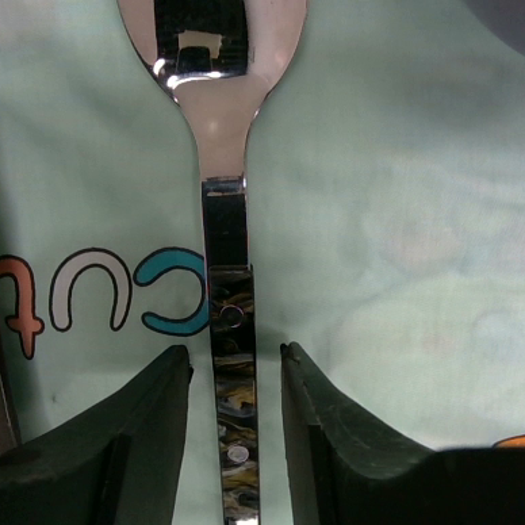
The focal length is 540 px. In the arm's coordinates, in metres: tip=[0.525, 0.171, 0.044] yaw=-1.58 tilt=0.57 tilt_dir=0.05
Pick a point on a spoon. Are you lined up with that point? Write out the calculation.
Spoon: pixel (225, 225)
Spot straight below the gripper: (234, 351)
Gap right in the image ≈ -0.001 m
Gap up in the image ≈ 0.036 m
Image right, in the arm's axes = (cos(yaw), sin(yaw)) = (cos(-1.58), sin(-1.58)) = (-0.009, -1.000)
Image up, in the arm's axes = (-sin(yaw), cos(yaw)) = (1.000, -0.009)
Move = gap right · image right + gap up · image up = -0.001 · (-0.009, -1.000) + 0.036 · (1.000, -0.009) = (0.036, 0.001) m
Target = tip + move = (0.525, 0.171) + (0.036, 0.001) = (0.561, 0.172) m
Length of the move = √(0.036² + 0.001²) = 0.036 m
Lined up (within 0.02 m)? 0.036 ≥ 0.02, so no
